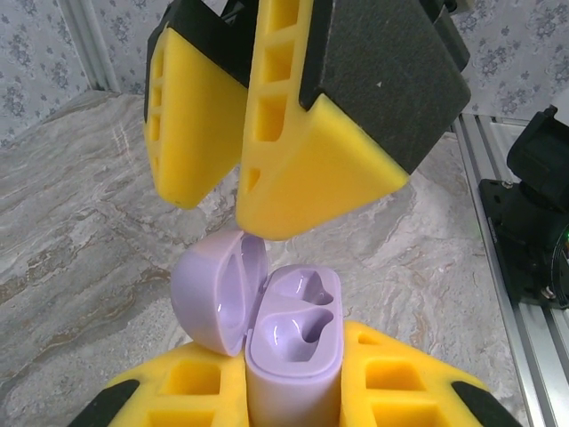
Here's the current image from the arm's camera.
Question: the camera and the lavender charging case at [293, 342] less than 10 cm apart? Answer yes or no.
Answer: yes

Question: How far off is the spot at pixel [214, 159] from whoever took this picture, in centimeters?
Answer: 12.8 cm

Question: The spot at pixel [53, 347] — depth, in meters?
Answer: 0.310 m

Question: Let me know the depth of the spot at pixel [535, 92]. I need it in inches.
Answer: 22.9 in

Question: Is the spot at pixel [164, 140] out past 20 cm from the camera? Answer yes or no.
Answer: no

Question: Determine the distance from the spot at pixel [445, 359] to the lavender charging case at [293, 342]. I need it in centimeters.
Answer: 29.4 cm

